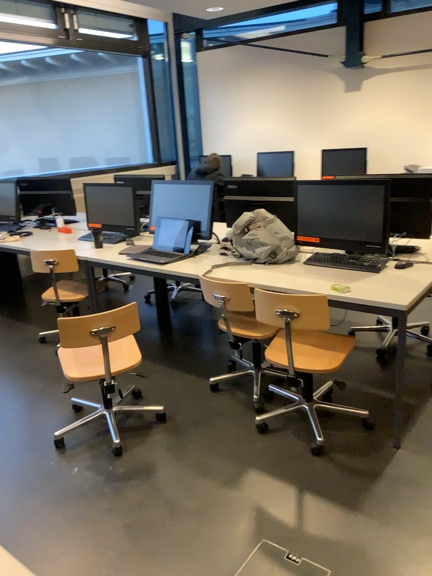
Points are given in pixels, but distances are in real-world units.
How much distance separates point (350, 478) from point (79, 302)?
88.9 inches

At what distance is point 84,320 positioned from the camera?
2.25 metres

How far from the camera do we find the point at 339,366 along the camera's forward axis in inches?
121

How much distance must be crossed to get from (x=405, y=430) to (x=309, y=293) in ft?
2.89

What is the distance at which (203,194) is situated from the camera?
3.28m

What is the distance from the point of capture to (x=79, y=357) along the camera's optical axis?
8.21ft

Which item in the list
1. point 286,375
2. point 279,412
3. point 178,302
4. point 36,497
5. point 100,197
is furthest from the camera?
point 178,302

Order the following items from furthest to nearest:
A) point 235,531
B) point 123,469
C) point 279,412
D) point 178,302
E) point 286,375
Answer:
1. point 178,302
2. point 286,375
3. point 279,412
4. point 123,469
5. point 235,531

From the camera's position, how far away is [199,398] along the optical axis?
2.90 meters

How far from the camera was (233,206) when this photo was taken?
3561mm

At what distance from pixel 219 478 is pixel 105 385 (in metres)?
0.85

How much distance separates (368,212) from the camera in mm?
2614

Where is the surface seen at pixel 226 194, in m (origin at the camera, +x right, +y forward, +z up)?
(0.08, 3.59, 0.69)

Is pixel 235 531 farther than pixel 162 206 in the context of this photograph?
No

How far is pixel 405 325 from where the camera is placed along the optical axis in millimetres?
2885

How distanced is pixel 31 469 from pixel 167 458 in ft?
2.13

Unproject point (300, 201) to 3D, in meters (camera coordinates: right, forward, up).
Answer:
(0.51, 2.92, 0.52)

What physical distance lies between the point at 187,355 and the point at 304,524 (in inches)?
66.8

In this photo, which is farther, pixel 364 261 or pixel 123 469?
pixel 364 261

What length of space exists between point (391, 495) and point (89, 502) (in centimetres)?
129

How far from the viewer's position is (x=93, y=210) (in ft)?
13.2

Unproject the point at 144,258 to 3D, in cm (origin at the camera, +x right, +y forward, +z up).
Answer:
(-49, 330, 20)
